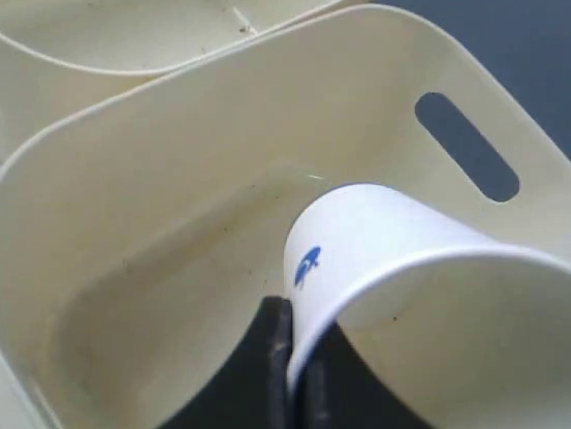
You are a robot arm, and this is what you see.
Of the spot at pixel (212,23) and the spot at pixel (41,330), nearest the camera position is the spot at pixel (41,330).
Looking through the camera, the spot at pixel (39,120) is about 7.8 inches away.
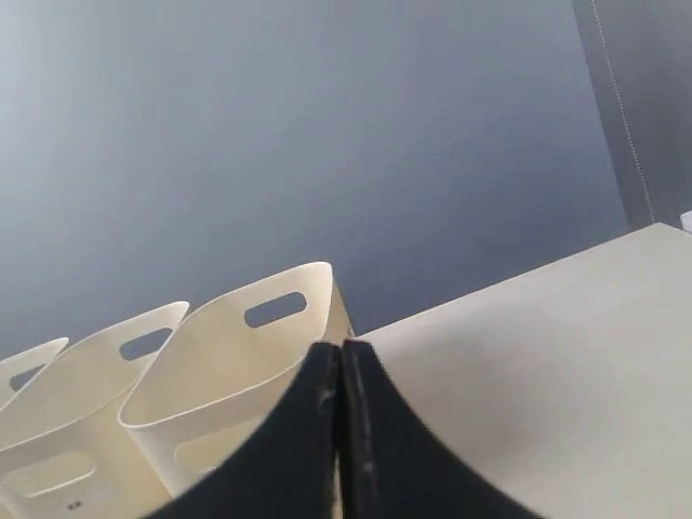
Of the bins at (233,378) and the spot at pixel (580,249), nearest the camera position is the bins at (233,378).
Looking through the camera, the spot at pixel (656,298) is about 21.1 inches away.
